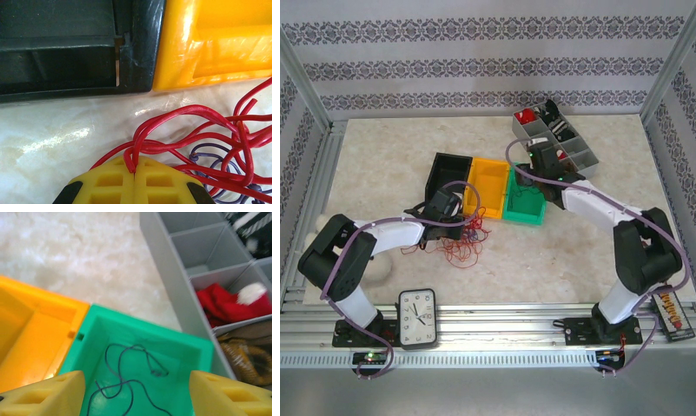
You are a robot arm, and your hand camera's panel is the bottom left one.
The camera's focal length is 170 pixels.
**Sideways move to line up with the green bin seen at <140, 327>, please. Report lengths in mm. Answer in JSON. Use signs: + is right.**
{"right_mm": 4}

**The green bin seen at <140, 327> — how far ahead of the fingertips along the approach axis (mm)? Answer in JSON.**
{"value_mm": 65}

